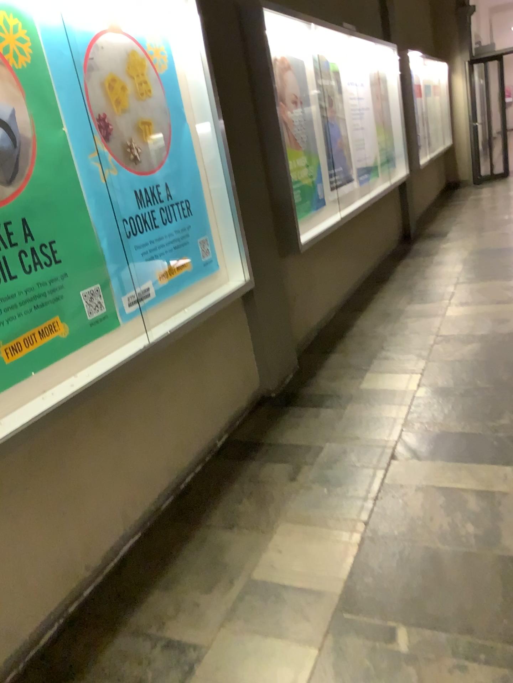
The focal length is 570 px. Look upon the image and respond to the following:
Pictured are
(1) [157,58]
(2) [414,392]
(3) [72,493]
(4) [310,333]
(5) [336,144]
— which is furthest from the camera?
(5) [336,144]

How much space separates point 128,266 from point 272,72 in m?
1.83

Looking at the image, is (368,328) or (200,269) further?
(368,328)

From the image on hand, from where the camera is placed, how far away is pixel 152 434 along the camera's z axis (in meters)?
2.48

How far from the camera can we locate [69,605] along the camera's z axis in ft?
6.50

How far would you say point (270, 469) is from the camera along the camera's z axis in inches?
105

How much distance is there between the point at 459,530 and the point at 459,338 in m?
1.96

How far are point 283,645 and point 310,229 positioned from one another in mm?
2953

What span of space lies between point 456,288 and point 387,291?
58cm

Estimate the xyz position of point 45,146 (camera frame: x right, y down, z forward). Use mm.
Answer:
(-712, -636, 1921)

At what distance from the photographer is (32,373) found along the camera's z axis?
188cm

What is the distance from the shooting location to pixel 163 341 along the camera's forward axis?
2.44 m

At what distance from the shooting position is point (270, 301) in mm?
3377

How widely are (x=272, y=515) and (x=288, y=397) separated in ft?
3.66

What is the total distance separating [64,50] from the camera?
200 centimetres

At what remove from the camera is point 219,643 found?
1771 millimetres

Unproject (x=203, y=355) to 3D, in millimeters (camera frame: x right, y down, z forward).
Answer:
(-263, 105, 2854)

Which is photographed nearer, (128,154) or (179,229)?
(128,154)

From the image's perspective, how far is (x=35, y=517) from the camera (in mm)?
1879

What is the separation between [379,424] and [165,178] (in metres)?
1.59

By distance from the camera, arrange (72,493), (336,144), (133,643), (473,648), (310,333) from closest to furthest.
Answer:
(473,648) < (133,643) < (72,493) < (310,333) < (336,144)

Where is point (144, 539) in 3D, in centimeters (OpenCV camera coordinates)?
(-46, 86, 237)

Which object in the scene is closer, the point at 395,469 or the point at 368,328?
the point at 395,469
